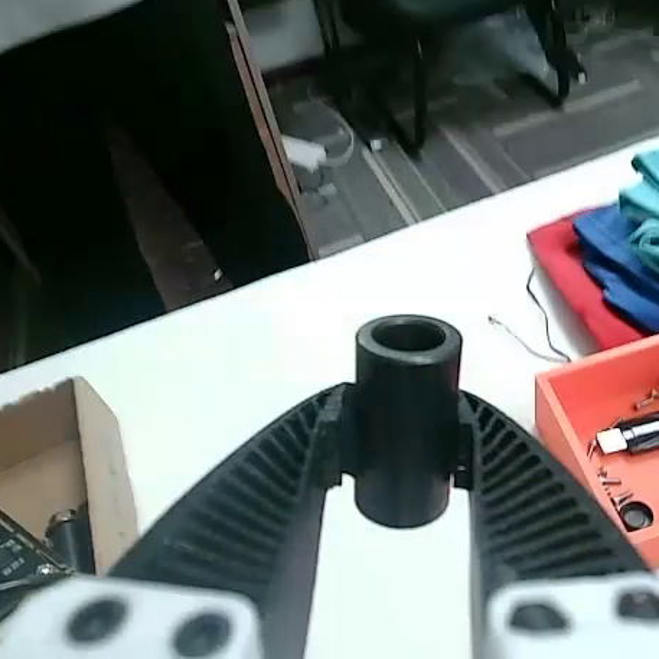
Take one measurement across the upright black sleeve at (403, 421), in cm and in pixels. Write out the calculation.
Real size ≈ 4.3 cm
Edges: (395, 316), (411, 526)
Size in the image = √((411 − 395)² + (526 − 316)²) = 211 px
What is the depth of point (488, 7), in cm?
168.5
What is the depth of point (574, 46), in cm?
226.0
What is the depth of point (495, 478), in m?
0.11
